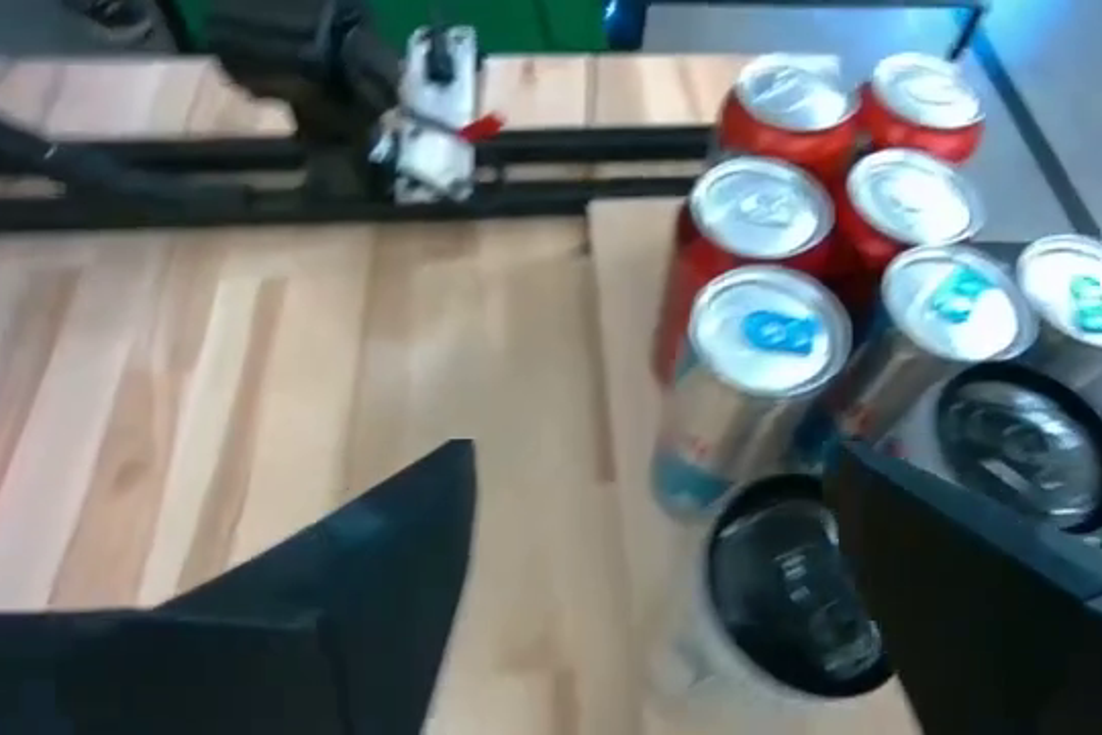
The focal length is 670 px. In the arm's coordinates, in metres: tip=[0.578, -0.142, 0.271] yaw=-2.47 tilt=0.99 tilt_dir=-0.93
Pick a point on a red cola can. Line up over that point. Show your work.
Red cola can: pixel (788, 105)
Spot straight below the gripper: (605, 716)
Gap right in the picture ≈ 0.076 m
Gap up in the picture ≈ 0.224 m
Picture right, in the arm's axes = (cos(yaw), sin(yaw)) = (cos(-2.47), sin(-2.47)) = (-0.783, -0.622)
Picture up, in the arm's axes = (-sin(yaw), cos(yaw)) = (0.622, -0.783)
Move = gap right × picture right + gap up × picture up = 0.076 × (-0.783, -0.622) + 0.224 × (0.622, -0.783) = (0.080, -0.223) m
New position = tip + move = (0.578, -0.142) + (0.080, -0.223) = (0.658, -0.365) m
Length of the move = √(0.080² + (-0.223)²) = 0.237 m
Lined up already (within 0.02 m)? 0.237 ≥ 0.02, so no
